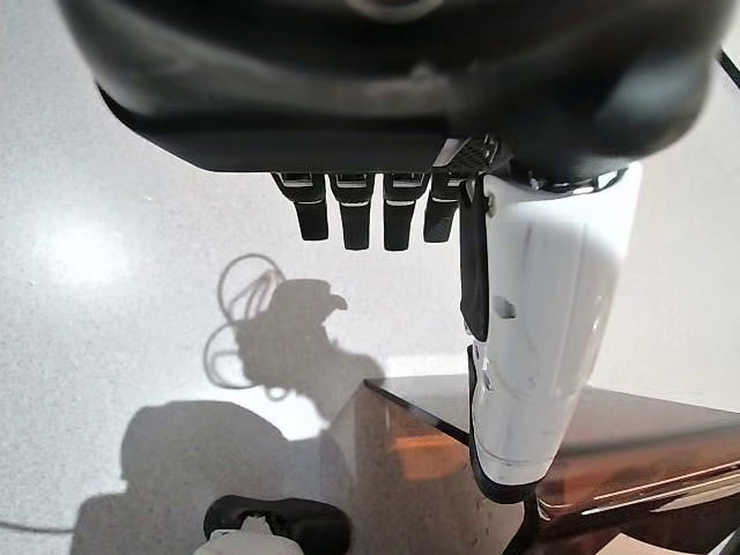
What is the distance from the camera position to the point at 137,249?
54.0cm

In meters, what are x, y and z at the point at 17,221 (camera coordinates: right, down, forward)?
(-0.493, -0.071, 0.507)

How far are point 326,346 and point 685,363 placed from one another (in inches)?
29.43

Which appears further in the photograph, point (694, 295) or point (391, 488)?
point (694, 295)

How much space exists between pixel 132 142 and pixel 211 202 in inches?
5.86

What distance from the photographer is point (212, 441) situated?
0.50 metres

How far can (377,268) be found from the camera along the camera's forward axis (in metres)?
0.64

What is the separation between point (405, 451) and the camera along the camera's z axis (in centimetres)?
56.9

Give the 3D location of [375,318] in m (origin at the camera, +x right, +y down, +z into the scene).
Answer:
(-0.008, 0.075, 0.615)

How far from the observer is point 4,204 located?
50.8 centimetres

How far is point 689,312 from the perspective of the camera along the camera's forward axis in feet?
2.69

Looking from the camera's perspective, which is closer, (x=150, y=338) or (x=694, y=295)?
(x=150, y=338)

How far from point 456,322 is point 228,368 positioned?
0.37m

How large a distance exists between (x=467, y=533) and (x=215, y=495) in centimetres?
36.4

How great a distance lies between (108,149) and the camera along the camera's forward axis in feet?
1.86

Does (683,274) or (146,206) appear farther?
(683,274)

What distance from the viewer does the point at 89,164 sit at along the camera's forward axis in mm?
552

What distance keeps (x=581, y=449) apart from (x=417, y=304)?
15.48 inches

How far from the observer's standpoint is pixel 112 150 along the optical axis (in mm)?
567

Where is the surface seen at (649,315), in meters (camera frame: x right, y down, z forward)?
(0.568, 0.088, 0.791)

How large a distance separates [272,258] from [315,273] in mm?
71
